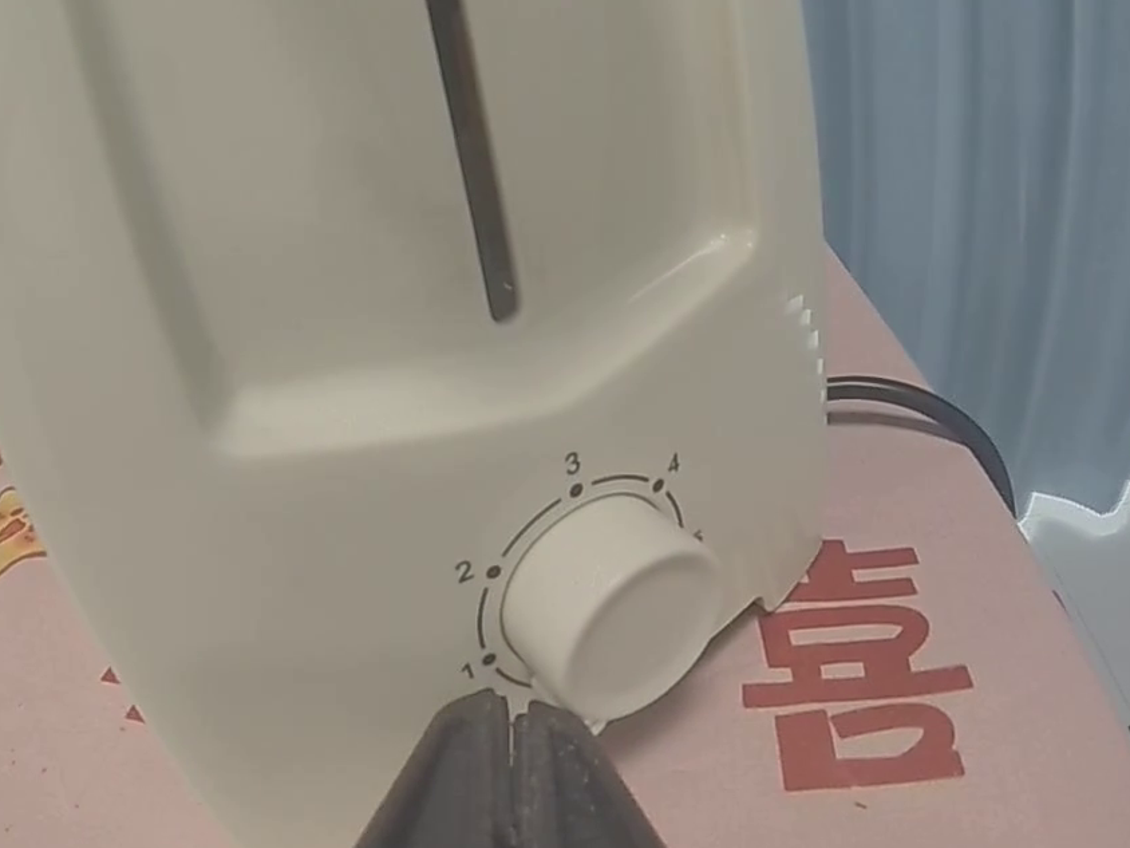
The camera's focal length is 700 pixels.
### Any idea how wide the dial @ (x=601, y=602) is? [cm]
2.8

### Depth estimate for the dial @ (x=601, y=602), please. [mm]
81

